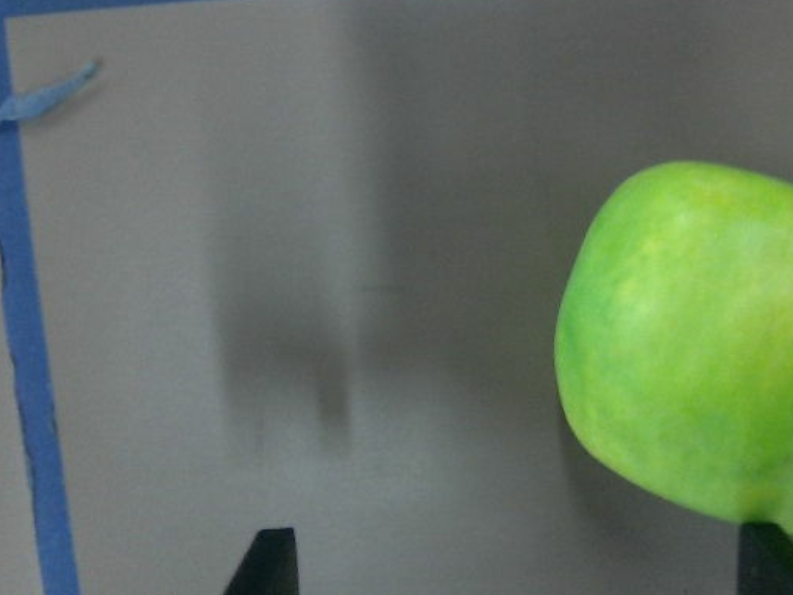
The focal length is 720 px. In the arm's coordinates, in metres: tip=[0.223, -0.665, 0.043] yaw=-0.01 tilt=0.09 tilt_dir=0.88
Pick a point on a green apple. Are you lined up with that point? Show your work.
Green apple: pixel (753, 349)
Where the gripper would land: (493, 481)
Gap right in the picture ~ 0.049 m
Gap up in the picture ~ 0.043 m
Picture right, in the arm's axes = (cos(yaw), sin(yaw)) = (cos(-0.01), sin(-0.01)) = (1.000, -0.010)
Picture up, in the arm's axes = (-sin(yaw), cos(yaw)) = (0.010, 1.000)
Move = gap right * picture right + gap up * picture up = 0.049 * (1.000, -0.010) + 0.043 * (0.010, 1.000) = (0.049, 0.043) m
New position = tip + move = (0.223, -0.665) + (0.049, 0.043) = (0.272, -0.622) m
Length of the move = sqrt(0.049**2 + 0.043**2) = 0.065 m
Lined up (within 0.02 m)? 0.065 >= 0.02, so no
